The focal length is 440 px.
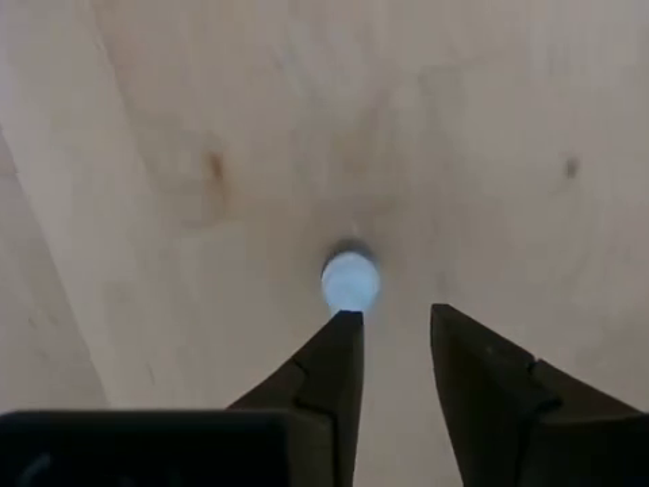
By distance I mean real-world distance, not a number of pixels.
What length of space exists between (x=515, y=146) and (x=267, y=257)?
0.322ft

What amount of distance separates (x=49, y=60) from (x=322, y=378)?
159 mm

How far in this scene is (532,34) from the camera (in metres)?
0.14

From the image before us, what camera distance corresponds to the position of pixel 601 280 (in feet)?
0.51

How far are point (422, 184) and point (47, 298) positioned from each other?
0.489 ft

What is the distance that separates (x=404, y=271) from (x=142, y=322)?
0.10 m

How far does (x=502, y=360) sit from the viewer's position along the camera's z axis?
0.07 m

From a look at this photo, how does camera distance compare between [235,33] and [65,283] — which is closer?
[235,33]

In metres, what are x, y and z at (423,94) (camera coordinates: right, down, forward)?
(0.035, -0.052, 0.151)

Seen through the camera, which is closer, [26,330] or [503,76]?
[503,76]

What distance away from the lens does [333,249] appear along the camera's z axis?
0.532 feet

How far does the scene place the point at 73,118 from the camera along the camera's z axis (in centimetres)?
16.3

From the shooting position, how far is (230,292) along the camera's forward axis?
16.8 centimetres

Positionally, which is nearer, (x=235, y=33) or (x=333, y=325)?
(x=333, y=325)

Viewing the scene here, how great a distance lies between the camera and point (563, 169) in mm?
150

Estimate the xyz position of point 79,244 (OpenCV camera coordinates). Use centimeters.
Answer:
(-9.2, 0.0, 17.1)

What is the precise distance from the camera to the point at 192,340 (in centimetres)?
17.3

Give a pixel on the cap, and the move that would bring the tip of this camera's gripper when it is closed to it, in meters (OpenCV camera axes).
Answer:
(352, 282), offset (-0.009, -0.007, 0.035)
